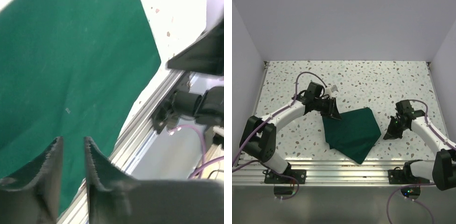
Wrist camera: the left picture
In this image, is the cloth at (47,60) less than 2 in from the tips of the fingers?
no

